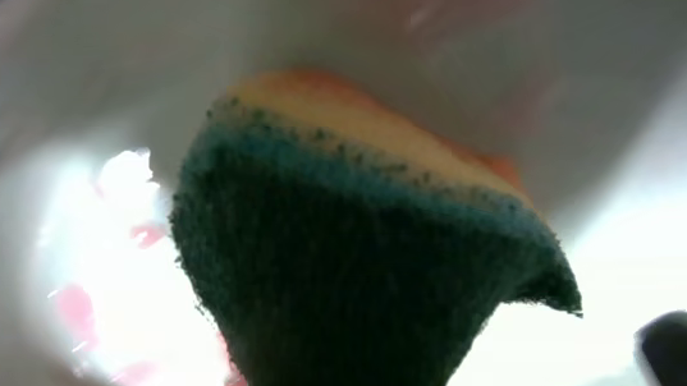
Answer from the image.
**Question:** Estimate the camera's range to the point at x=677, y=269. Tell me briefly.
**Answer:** Approximately 107 mm.

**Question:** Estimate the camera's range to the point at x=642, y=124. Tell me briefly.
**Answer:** Approximately 74 mm.

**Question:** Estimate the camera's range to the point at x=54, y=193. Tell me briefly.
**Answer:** Approximately 62 mm.

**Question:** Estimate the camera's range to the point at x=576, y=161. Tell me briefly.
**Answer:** Approximately 79 mm.

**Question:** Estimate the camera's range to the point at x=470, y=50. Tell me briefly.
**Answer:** Approximately 63 mm.

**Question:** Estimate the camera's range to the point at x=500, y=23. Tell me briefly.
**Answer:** Approximately 60 mm.

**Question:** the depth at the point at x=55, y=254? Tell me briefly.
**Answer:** About 70 mm from the camera.

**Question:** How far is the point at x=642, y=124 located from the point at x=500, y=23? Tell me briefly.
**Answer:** My estimate is 35 mm.

